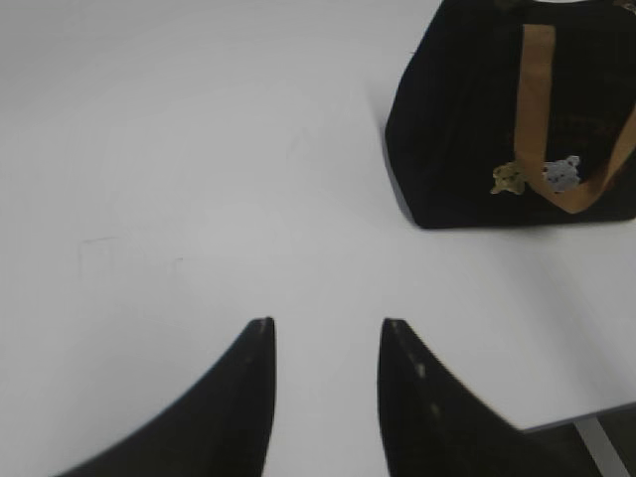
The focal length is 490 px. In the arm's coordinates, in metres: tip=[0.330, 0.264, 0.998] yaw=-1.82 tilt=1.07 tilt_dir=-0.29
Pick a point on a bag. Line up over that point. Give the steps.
Bag: at (477, 130)
Going straight down, the gripper lands: below the picture
Gap right in the picture: about 0.104 m
Gap up in the picture: about 0.200 m
Picture right, in the arm's axes = (cos(yaw), sin(yaw)) = (cos(-1.82), sin(-1.82)) = (-0.247, -0.969)
Picture up, in the arm's axes = (-sin(yaw), cos(yaw)) = (0.969, -0.247)
Move = gap right * picture right + gap up * picture up = 0.104 * (-0.247, -0.969) + 0.200 * (0.969, -0.247) = (0.168, -0.150) m
New position = tip + move = (0.330, 0.264) + (0.168, -0.150) = (0.498, 0.114) m
Length of the move = sqrt(0.168^2 + (-0.150)^2) = 0.225 m
Lined up before the move (within 0.02 m)? 0.225 >= 0.02, so no
